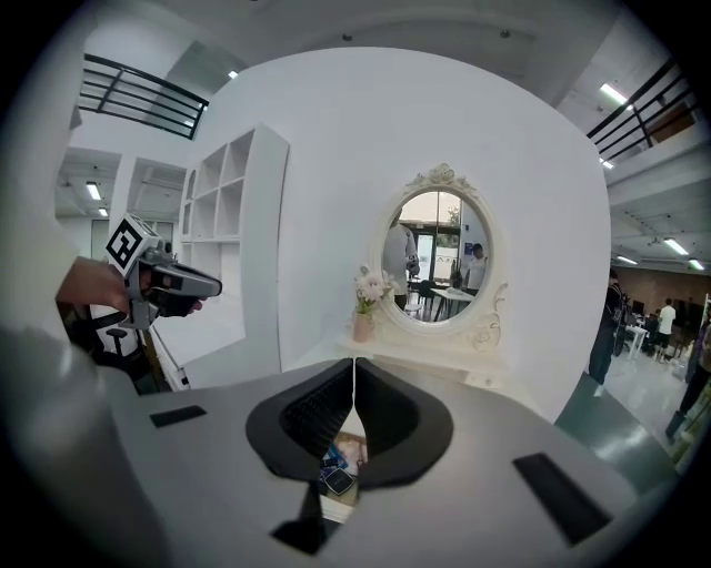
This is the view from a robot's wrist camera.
> In this photo, does pixel (371, 267) lie less than 30 centimetres from the point the shot was taken from?
A) No
B) Yes
A
> Find the distance between pixel (414, 253) and the camera.
A) 12.0 centimetres
B) 69.3 centimetres
C) 38.6 centimetres
D) 21.5 centimetres
B
> depth of pixel (219, 344)
A) 44.8 centimetres
B) 21.1 centimetres
C) 30.8 centimetres
D) 65.3 centimetres
D
> Camera distance of pixel (452, 234)?
A) 129.3 centimetres
B) 31.0 centimetres
C) 15.2 centimetres
D) 63.4 centimetres
D
> Along the viewing direction, how far away is pixel (376, 270)?
A) 36.4 centimetres
B) 18.7 centimetres
C) 70.7 centimetres
C
> What's the distance to pixel (398, 332) from the camera position?
A) 35.8 centimetres
B) 71.4 centimetres
B
> How far is pixel (449, 162) from me, looking through this camera?
A) 100.4 centimetres
B) 57.1 centimetres
B
